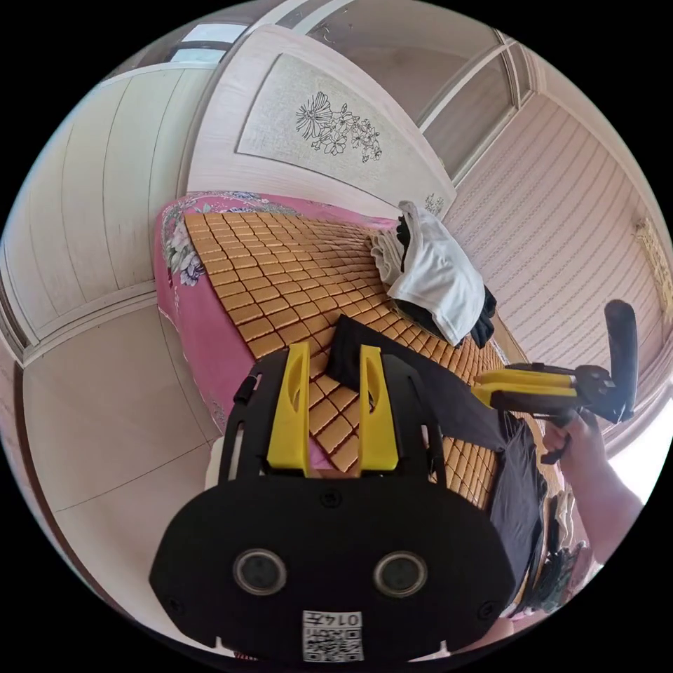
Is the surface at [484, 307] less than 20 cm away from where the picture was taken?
No.

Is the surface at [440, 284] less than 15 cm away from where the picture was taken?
No.

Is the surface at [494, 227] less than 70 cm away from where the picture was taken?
No.

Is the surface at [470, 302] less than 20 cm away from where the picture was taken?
No.

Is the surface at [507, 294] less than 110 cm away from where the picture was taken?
No.

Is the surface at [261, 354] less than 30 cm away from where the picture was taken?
Yes.

